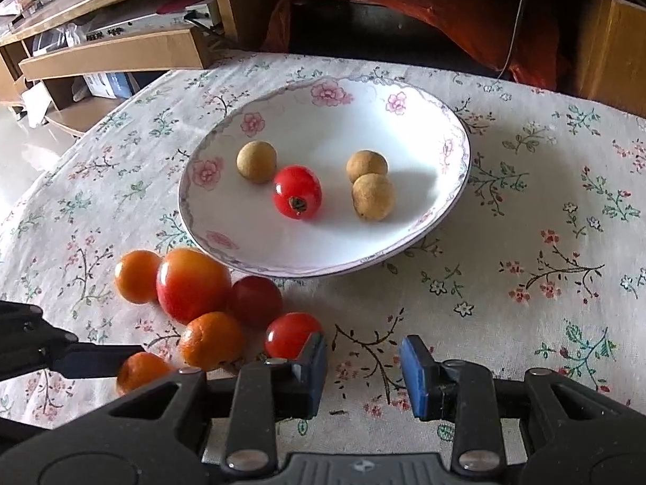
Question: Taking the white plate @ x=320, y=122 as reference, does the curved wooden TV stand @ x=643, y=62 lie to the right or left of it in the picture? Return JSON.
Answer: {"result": "right"}

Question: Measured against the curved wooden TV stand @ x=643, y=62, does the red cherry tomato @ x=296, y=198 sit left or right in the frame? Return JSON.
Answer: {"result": "left"}

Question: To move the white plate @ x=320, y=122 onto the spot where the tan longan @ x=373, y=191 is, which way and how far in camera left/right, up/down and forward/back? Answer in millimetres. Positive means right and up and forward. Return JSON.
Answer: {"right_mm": 38, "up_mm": -66, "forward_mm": -75}

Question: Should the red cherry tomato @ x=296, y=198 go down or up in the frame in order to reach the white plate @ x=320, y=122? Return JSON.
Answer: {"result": "up"}

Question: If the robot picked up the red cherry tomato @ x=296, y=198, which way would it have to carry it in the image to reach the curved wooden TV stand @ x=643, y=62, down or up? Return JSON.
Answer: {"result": "up"}

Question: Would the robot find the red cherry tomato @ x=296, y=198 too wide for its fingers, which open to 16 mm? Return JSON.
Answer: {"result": true}

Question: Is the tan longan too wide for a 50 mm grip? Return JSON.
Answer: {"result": false}

